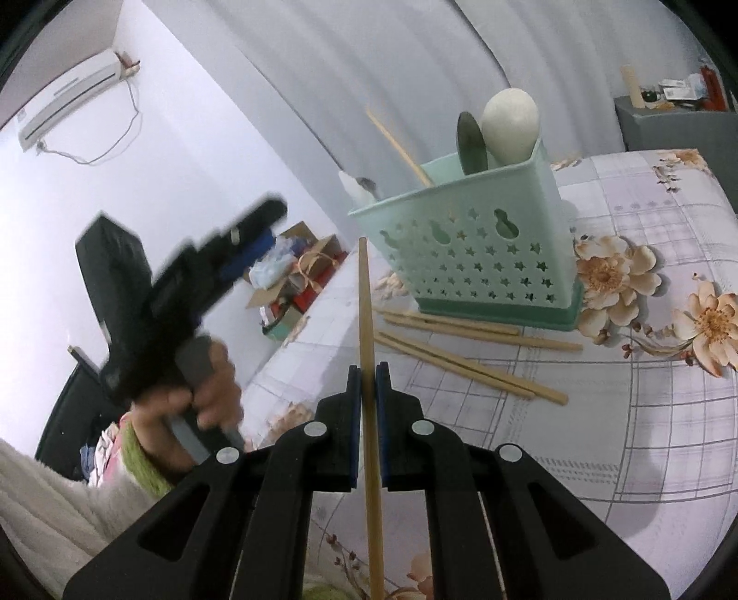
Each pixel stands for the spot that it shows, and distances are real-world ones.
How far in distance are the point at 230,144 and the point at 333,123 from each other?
0.544 metres

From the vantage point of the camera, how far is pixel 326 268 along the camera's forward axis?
137.2 centimetres

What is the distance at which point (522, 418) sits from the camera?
169mm

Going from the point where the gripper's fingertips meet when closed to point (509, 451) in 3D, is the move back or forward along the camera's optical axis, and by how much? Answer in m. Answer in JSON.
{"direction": "back", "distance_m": 0.067}

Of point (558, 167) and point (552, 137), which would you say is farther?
point (552, 137)

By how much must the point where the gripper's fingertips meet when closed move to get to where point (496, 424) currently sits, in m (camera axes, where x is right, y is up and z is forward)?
(0.095, -0.051, 0.050)

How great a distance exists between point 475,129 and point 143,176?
1.796m

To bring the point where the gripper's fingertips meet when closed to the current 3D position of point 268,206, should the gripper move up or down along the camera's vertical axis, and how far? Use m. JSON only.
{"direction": "up", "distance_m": 0.096}

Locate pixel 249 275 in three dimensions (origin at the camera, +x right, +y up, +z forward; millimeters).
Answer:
(-646, 163, 1477)

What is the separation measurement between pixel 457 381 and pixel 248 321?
5.155 ft

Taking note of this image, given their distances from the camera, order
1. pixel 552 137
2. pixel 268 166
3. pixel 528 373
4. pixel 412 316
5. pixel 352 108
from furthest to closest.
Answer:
pixel 268 166
pixel 352 108
pixel 552 137
pixel 412 316
pixel 528 373

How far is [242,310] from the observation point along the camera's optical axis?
5.158ft

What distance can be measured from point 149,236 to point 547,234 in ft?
5.684

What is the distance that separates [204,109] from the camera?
1.029m

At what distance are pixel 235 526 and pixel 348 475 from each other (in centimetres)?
3.2

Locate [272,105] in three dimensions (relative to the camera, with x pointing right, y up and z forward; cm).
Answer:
(-46.7, 99.3, 110.7)

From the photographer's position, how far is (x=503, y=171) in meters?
0.133

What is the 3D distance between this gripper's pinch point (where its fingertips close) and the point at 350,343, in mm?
246

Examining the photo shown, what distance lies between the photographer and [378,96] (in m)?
1.019

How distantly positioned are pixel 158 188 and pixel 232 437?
5.593 feet

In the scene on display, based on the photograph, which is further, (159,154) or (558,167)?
(159,154)

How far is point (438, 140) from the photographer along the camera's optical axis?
1078 millimetres

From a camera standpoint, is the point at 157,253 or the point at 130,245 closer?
the point at 130,245

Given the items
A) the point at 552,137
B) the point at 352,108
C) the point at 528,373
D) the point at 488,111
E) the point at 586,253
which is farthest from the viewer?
the point at 352,108

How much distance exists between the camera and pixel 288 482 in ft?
0.180

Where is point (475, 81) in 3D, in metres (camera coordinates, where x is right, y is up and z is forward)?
(0.418, 0.850, 0.770)

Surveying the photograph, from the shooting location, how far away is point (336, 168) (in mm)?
1375
